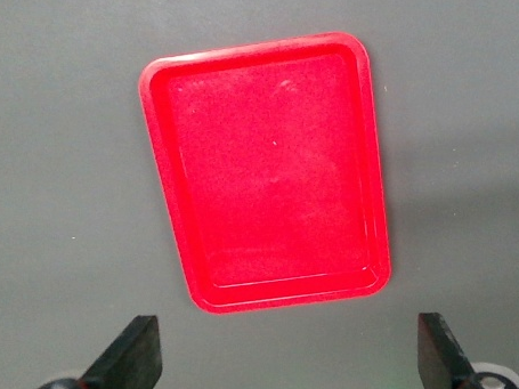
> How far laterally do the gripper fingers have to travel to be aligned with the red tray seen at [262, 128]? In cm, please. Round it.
left: 6 cm
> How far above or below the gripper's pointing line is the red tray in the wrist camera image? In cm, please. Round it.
up: 9 cm
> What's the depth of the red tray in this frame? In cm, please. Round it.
54 cm
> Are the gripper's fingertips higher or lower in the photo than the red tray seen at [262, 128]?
lower
